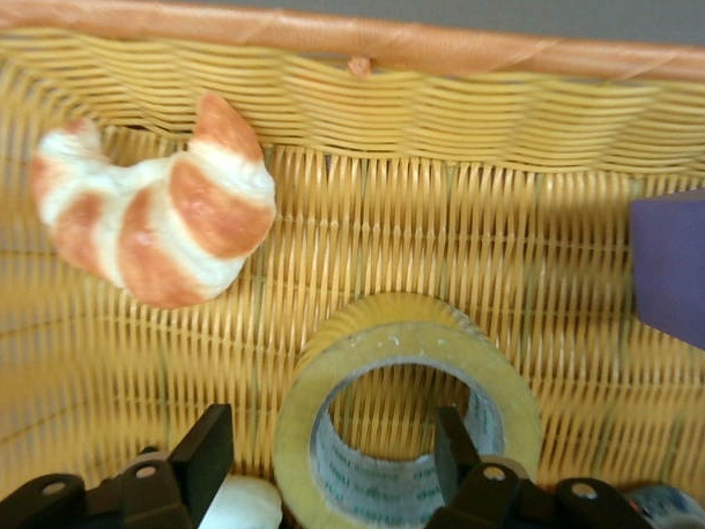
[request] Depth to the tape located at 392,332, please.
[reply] 174 mm
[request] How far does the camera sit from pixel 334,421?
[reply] 233 mm
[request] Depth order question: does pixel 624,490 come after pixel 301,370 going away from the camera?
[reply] yes
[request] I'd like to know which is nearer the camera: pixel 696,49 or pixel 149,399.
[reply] pixel 696,49
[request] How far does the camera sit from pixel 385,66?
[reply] 160 mm
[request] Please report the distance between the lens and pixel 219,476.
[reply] 141 mm
